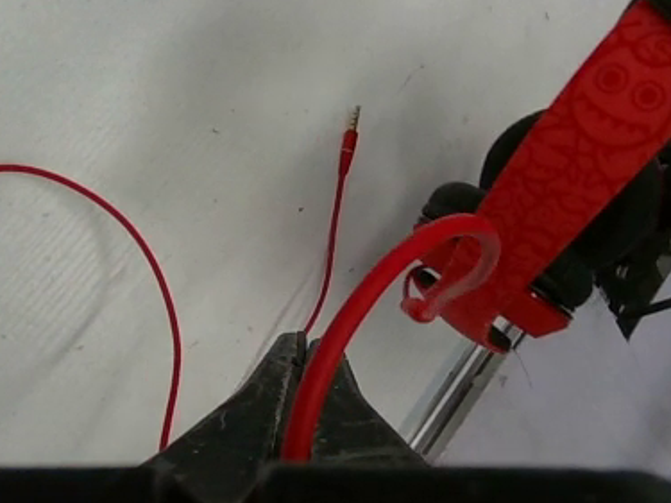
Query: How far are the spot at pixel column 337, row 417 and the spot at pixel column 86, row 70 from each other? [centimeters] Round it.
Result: 27
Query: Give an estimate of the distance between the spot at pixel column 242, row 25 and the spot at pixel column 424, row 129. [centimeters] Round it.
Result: 13
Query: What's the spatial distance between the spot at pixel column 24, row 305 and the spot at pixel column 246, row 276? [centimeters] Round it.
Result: 11
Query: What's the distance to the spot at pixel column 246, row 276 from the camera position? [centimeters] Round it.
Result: 38
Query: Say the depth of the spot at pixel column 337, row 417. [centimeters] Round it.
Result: 10
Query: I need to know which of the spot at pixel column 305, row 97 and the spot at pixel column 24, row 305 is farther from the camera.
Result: spot at pixel column 305, row 97
